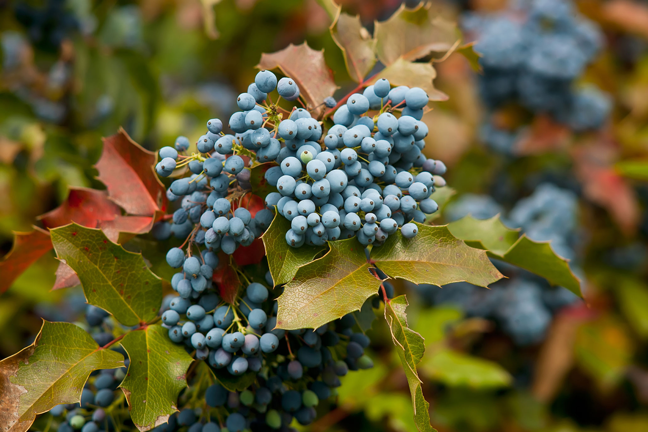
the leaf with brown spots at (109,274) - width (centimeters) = 3.0
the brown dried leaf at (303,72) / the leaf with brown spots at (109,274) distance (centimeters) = 13.9
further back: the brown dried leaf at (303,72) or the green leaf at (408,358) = brown dried leaf
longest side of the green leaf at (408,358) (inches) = 2.3
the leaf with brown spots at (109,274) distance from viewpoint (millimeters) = 307
